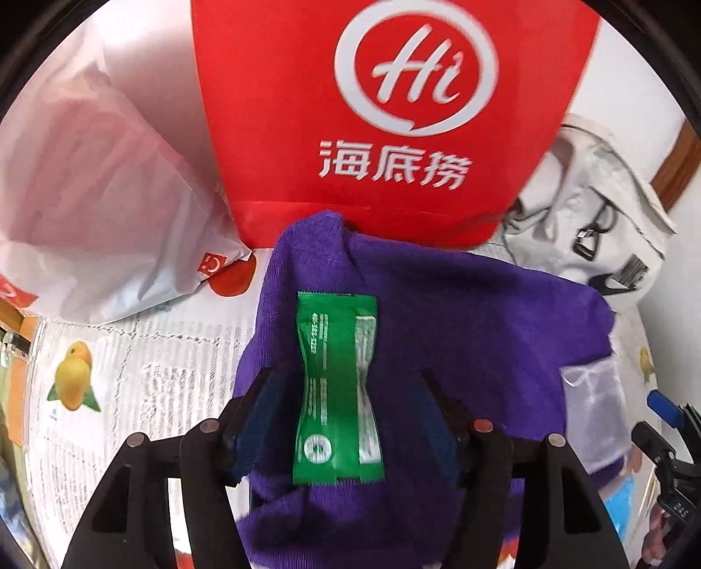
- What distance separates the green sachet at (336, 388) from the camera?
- 16.4 centimetres
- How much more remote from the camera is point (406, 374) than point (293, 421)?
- 3.1 centimetres
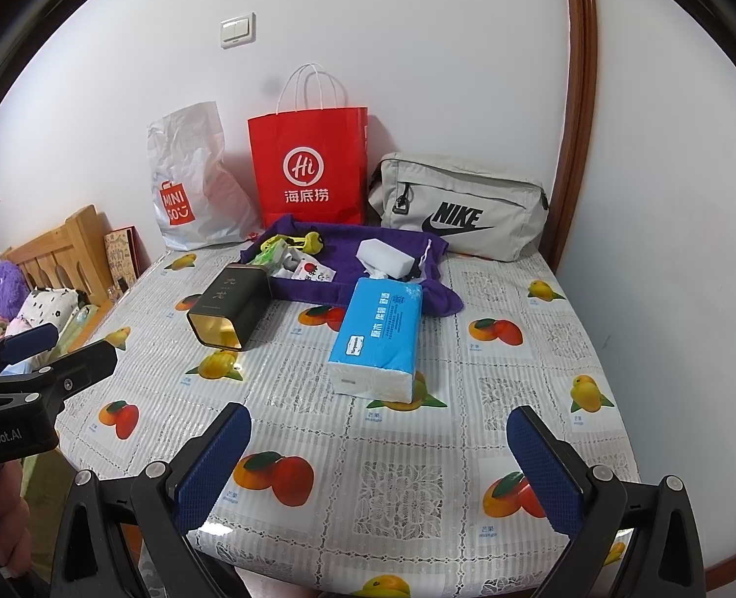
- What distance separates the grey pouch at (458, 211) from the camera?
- 54.6 centimetres
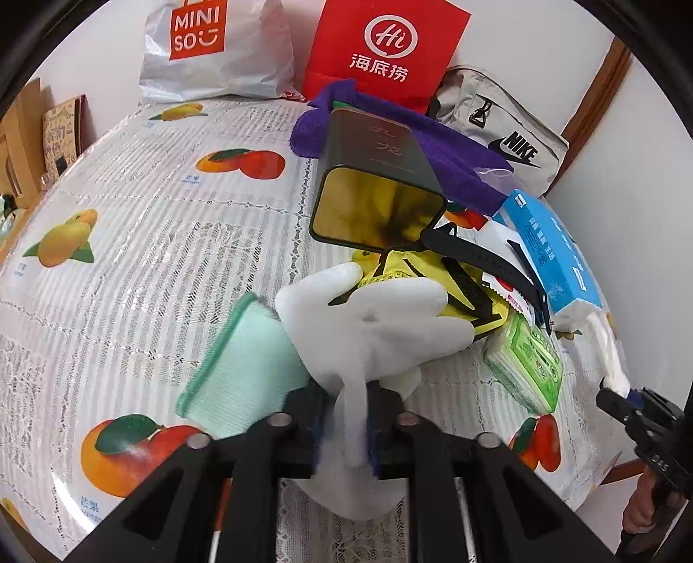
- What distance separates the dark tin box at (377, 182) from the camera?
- 14.2 centimetres
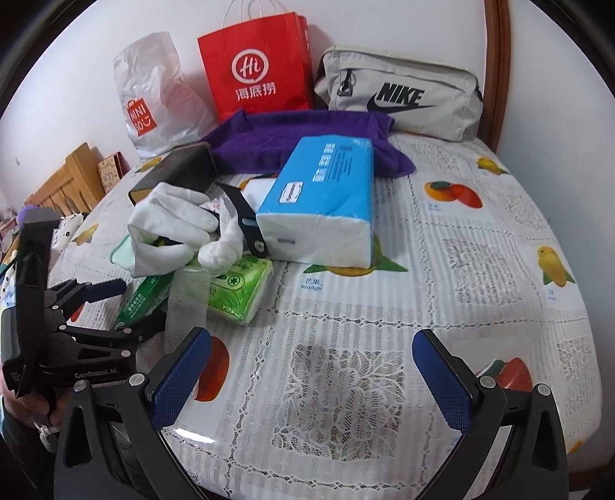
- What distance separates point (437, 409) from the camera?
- 11.7 centimetres
